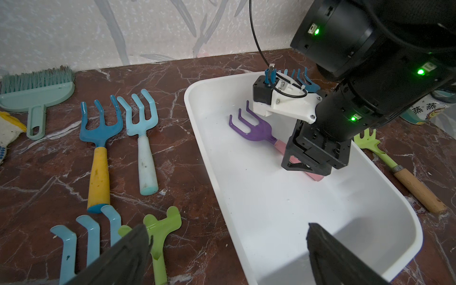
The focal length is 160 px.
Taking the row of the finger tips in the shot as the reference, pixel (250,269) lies below it.
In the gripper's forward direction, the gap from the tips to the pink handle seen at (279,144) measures 216 millimeters.
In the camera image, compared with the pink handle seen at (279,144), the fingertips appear lower.
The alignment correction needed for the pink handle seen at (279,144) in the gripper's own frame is 103 millimeters right and 60 millimeters down.
